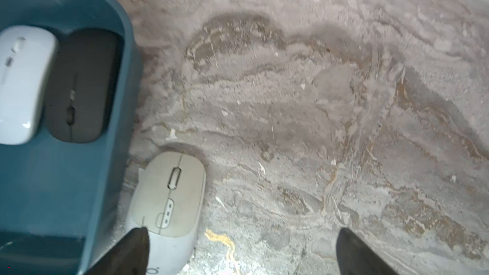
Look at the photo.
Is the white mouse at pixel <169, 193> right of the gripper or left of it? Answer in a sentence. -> In the photo, the white mouse at pixel <169, 193> is found to the left of the gripper.
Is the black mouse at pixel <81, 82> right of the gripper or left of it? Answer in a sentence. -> In the photo, the black mouse at pixel <81, 82> is found to the left of the gripper.
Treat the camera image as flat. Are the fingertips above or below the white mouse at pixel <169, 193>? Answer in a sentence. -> The fingertips appear below the white mouse at pixel <169, 193> in the camera image.
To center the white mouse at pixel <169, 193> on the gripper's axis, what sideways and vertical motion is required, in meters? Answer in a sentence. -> To center the white mouse at pixel <169, 193> on the tool axis, the gripper moves 0.067m left and 0.061m down.
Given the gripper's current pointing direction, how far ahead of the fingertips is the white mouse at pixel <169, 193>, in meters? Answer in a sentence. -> Along the gripper's pointing direction, the white mouse at pixel <169, 193> lies ahead of the fingertips by 0.085m.
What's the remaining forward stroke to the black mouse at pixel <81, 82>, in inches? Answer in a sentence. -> Depth-wise, along the approach, the black mouse at pixel <81, 82> lies in front of the fingers by 5.6in.
